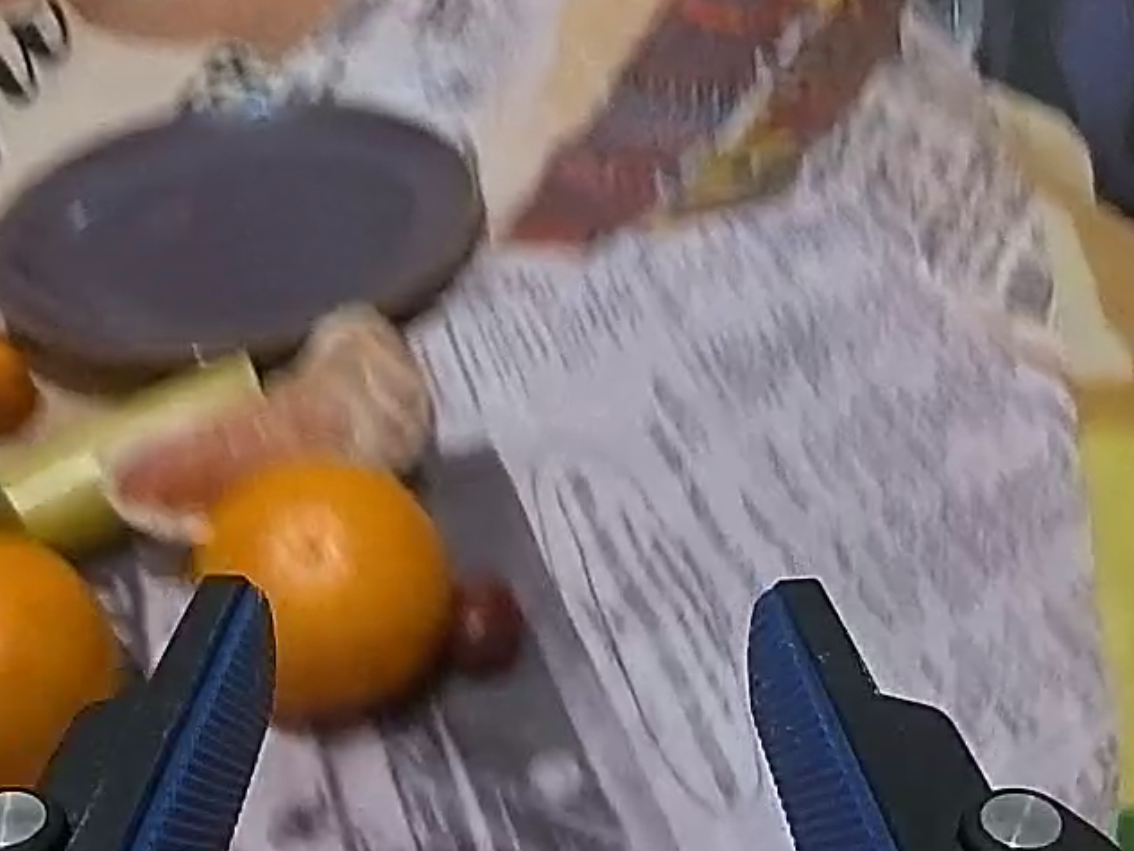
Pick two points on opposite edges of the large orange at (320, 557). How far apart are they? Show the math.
Real size ≈ 6.4 cm
Endpoints: (271, 467), (397, 696)
Size in pixels = √((397 − 271)² + (696 − 467)²) = 261 px
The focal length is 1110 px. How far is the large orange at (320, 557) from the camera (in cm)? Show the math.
Distance = focal length × real size ÷ size in pixels = 1110 × 6.4 ÷ 261 = 27.2 cm
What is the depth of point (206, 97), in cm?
53.0
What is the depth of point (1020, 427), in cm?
32.0
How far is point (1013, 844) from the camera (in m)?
0.067
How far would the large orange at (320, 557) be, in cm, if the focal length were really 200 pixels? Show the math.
Distance = focal length × real size ÷ size in pixels = 200 × 6.4 ÷ 261 = 4.9 cm
